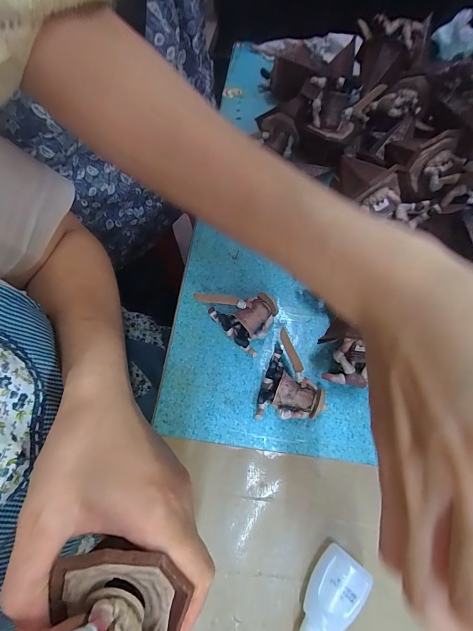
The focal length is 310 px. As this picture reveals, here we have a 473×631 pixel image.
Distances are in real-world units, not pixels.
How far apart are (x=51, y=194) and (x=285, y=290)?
229 millimetres

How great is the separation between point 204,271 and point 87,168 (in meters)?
0.19

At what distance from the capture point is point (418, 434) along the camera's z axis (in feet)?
0.35

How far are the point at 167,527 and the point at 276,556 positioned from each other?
0.15m

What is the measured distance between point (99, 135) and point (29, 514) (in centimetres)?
18.2

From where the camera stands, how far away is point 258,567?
0.794 ft

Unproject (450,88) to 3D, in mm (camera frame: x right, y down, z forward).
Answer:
(247, -262, 363)

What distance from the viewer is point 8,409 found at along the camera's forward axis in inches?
7.01

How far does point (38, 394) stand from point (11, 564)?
3.41 inches

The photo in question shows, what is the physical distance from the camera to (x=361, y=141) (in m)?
0.38

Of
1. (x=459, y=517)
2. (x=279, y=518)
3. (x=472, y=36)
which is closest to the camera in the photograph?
(x=459, y=517)

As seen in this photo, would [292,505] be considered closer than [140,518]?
No

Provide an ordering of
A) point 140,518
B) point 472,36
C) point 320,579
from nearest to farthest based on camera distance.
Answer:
point 140,518, point 320,579, point 472,36

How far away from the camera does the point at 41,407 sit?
198 mm

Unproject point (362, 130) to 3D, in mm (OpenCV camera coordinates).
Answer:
(152, -224, 380)

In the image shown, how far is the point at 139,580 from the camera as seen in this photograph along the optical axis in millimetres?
142

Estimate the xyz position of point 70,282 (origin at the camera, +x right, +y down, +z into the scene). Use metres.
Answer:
(-0.142, -0.028, 0.269)

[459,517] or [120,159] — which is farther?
[120,159]

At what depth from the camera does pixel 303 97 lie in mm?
391

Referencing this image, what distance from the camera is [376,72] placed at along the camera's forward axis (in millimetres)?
403

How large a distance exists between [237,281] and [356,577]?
26.7cm

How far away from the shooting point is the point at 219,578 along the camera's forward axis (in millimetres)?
237

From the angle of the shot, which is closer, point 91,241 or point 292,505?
point 292,505
